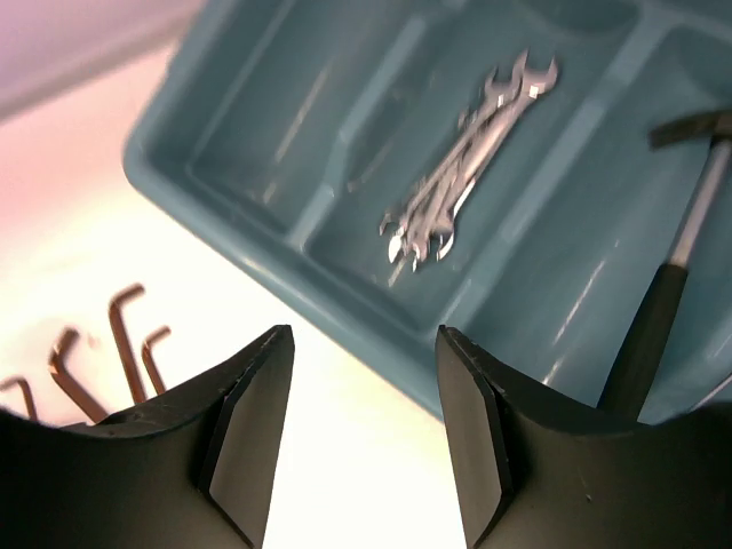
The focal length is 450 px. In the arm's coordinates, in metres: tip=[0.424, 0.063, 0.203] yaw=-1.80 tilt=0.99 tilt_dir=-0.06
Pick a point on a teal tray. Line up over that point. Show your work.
Teal tray: pixel (343, 332)
Where the gripper would land: (424, 329)
Offset right in the picture ≈ -0.041 m
Offset up in the picture ≈ -0.001 m
Picture right, in the arm's axes = (cos(yaw), sin(yaw)) = (cos(-1.80), sin(-1.80)) = (-0.227, -0.974)
Picture up, in the arm's axes = (-sin(yaw), cos(yaw)) = (0.974, -0.227)
Move = offset right * picture right + offset up * picture up = -0.041 * (-0.227, -0.974) + (-0.001) * (0.974, -0.227) = (0.008, 0.040) m
New position = tip + move = (0.424, 0.063) + (0.008, 0.040) = (0.432, 0.103) m
Distance to move = sqrt(0.008^2 + 0.040^2) = 0.041 m
Already lined up (within 0.02 m)? 0.041 >= 0.02, so no
